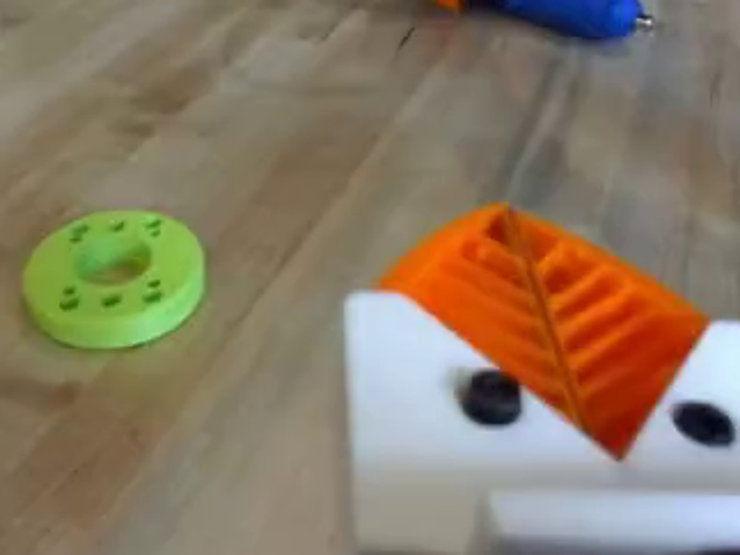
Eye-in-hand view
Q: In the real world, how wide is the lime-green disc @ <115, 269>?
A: About 8.8 centimetres across.
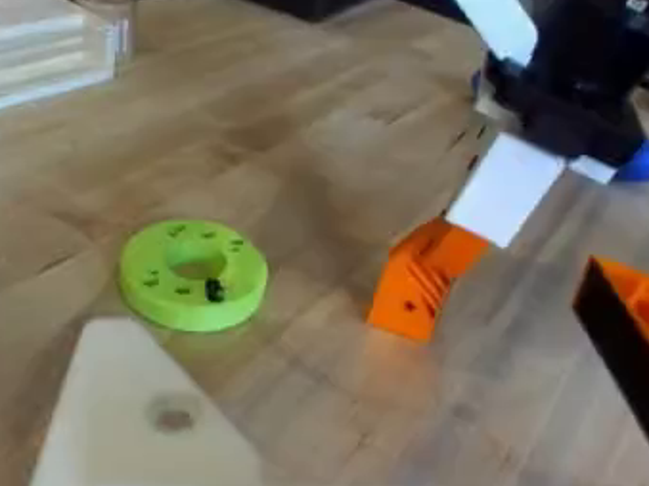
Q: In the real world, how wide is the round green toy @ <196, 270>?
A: About 8.5 centimetres across.
